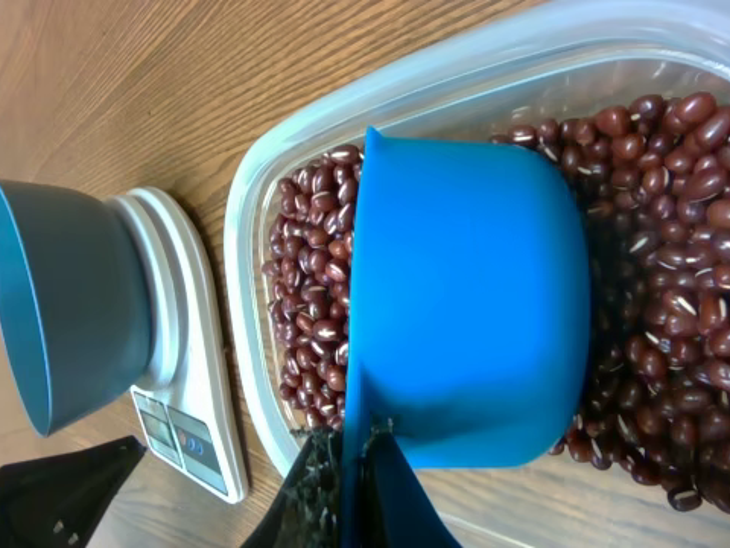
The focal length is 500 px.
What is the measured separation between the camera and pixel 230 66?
0.280 m

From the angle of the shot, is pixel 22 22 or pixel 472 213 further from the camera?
pixel 22 22

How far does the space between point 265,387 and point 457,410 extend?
0.297 feet

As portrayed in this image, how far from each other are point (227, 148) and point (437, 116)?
0.681 ft

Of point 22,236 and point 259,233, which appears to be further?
point 22,236

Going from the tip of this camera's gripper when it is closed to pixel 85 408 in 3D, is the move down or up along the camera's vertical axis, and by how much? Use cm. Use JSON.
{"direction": "down", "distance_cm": 4.6}

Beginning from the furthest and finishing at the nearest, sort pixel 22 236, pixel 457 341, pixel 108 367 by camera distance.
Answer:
pixel 108 367
pixel 22 236
pixel 457 341

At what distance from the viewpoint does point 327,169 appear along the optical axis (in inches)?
5.29

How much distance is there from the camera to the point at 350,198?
131mm

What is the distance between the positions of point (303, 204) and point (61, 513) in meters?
0.280

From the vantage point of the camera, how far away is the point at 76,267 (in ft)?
0.895

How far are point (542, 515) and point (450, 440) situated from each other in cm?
10.8

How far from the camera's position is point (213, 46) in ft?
0.952

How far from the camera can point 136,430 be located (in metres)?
0.497

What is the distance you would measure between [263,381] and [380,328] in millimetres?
89

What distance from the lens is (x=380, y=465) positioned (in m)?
0.075

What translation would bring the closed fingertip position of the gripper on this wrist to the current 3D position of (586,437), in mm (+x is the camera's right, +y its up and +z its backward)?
(54, -5, -24)

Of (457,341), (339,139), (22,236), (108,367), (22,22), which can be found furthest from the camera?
(22,22)

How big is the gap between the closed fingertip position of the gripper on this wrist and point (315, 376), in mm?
53

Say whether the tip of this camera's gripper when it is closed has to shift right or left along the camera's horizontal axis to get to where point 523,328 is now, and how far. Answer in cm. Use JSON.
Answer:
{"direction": "right", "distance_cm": 2.9}

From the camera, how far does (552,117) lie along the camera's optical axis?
11.3 cm

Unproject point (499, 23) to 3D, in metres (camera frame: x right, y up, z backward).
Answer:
(0.024, 0.045, -0.088)

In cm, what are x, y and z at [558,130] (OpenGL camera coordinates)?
(4.5, 3.4, -11.5)

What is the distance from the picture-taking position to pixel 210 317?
1.046ft

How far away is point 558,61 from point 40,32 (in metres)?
0.658

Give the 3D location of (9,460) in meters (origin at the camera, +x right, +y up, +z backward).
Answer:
(-0.709, -0.372, -0.977)

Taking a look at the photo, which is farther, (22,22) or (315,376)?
(22,22)
